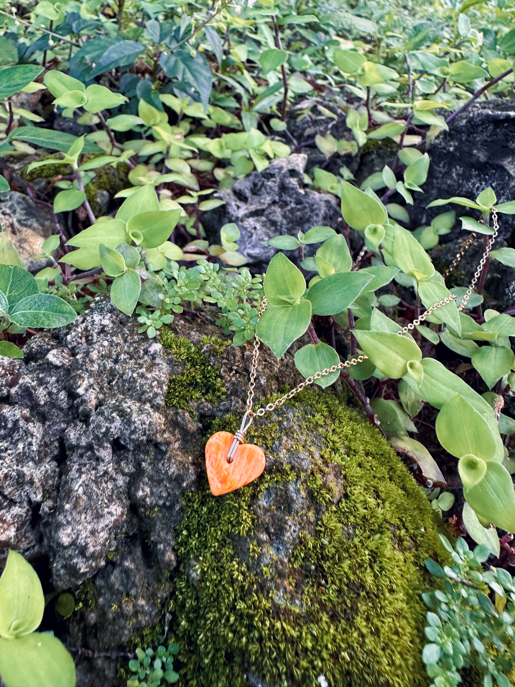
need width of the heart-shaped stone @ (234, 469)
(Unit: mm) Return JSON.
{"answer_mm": 21}
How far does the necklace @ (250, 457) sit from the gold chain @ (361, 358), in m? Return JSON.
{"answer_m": 0.061}
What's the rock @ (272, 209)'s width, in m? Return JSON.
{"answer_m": 0.078}
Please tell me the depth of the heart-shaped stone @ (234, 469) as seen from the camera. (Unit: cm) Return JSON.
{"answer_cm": 18.1}
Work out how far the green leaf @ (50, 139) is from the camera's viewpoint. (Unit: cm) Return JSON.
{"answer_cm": 26.1}
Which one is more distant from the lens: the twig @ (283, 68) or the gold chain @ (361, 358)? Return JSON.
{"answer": "twig"}
